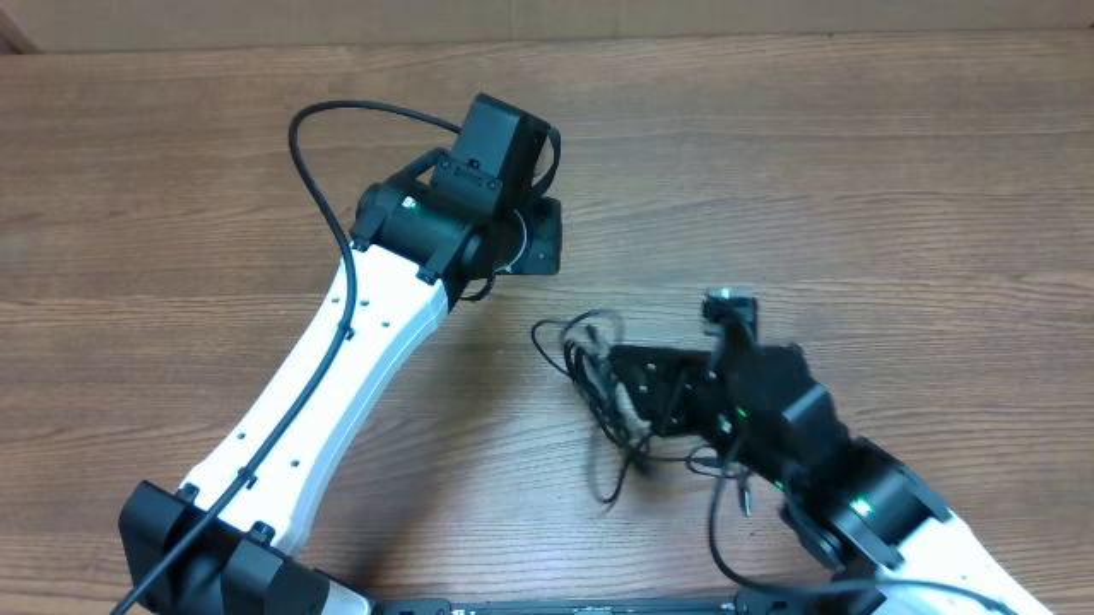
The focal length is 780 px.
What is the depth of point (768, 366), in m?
0.543
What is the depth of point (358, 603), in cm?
65.5
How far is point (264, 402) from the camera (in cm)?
43.2
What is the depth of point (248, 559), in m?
0.391
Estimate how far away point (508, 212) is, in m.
0.608
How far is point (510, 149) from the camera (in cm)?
53.5
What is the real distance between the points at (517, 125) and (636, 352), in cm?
25.1
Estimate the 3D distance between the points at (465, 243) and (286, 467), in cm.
16.7
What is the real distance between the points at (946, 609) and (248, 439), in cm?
43.3
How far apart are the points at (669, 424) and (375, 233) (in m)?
0.297
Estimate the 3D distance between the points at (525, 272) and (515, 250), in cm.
4.4
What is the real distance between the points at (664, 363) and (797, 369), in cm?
13.6
